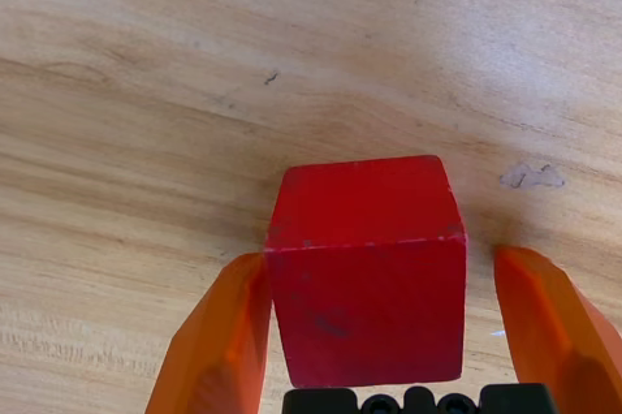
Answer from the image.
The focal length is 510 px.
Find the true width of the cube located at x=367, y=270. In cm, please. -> 3.8 centimetres.
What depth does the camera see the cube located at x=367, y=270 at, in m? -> 0.100 metres.
